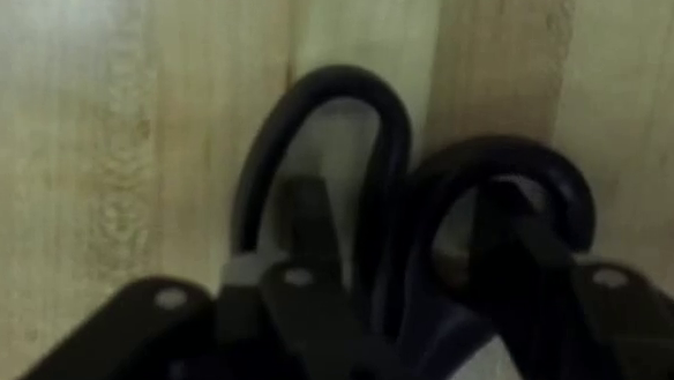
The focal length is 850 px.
<question>Measure the straight-line distance from the surface at (x=69, y=30) to the surface at (x=604, y=265). Give it in centimeters.</question>
<answer>~9.9 cm</answer>
<question>At what distance from the camera does the surface at (x=530, y=253) appear? Give it in centimeters.</question>
<answer>~14.4 cm</answer>
<question>How far does the surface at (x=323, y=252) lie from the point of view of this shot? Give it in centimeters.</question>
<answer>~13.7 cm</answer>
